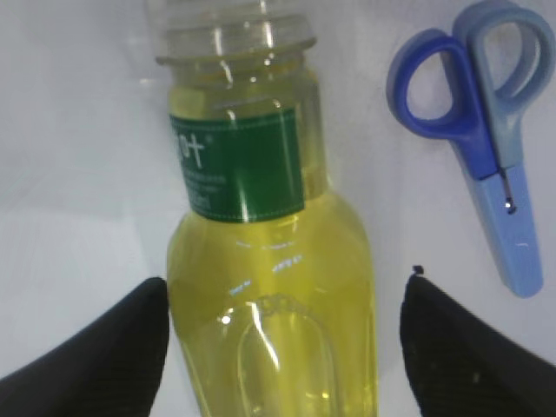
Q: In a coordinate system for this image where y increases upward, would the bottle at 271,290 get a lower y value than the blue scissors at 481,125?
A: yes
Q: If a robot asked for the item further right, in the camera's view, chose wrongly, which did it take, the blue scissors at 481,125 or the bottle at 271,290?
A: the bottle
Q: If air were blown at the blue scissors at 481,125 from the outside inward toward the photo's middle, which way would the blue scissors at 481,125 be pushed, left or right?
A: left
